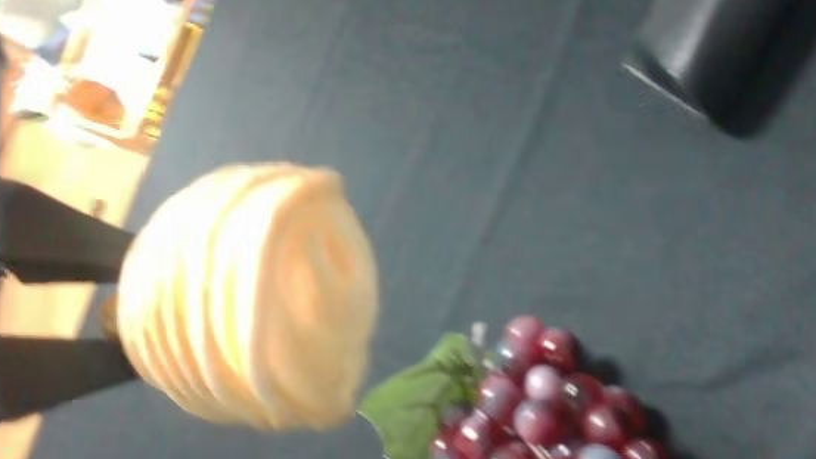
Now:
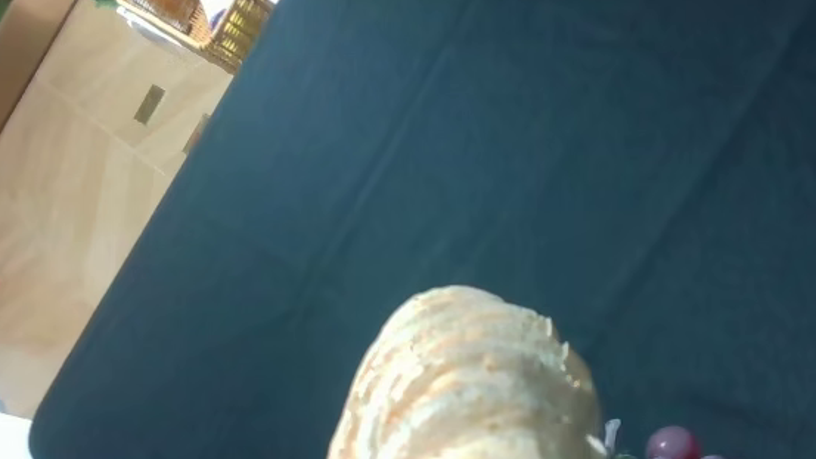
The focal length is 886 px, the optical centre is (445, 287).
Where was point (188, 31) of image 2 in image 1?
[114, 129]
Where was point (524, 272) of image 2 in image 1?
[407, 239]
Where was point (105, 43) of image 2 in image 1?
[42, 167]
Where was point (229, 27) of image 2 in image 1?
[150, 115]
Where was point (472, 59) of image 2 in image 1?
[346, 82]
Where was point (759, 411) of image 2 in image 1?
[588, 294]
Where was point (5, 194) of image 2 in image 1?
out of view
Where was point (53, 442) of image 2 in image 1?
out of view
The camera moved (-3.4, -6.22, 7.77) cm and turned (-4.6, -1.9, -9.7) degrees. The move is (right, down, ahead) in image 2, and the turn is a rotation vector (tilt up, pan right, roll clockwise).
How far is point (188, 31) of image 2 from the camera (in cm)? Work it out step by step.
Match in image 1: (114, 129)
Lens distortion: small
Corrected for the turn = (114, 129) rotated by (4.6, 1.9, 9.7) degrees = (178, 5)
Disparity in y = 5 − 31 = -26 px
Pixels from centre = 5 − 287 = -282 px
Depth = (focal length × move down − pixels from centre × move ahead) ÷ disparity = (886 × (-6.22) − (-282) × 7.77) ÷ (-26) = (-5510.92 − (-2191.14)) ÷ (-26) = -3319.78 ÷ (-26) = 127.7 cm
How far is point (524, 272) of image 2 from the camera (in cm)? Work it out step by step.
Match in image 1: (407, 239)
Lens distortion: small
Corrected for the turn = (407, 239) rotated by (4.6, 1.9, 9.7) degrees = (451, 164)
Disparity in y = 164 − 272 = -108 px
Pixels from centre = 164 − 287 = -123 px
Depth = (focal length × move down − pixels from centre × move ahead) ÷ disparity = (886 × (-6.22) − (-123) × 7.77) ÷ (-108) = (-5510.92 − (-955.71)) ÷ (-108) = -4555.21 ÷ (-108) = 42.2 cm
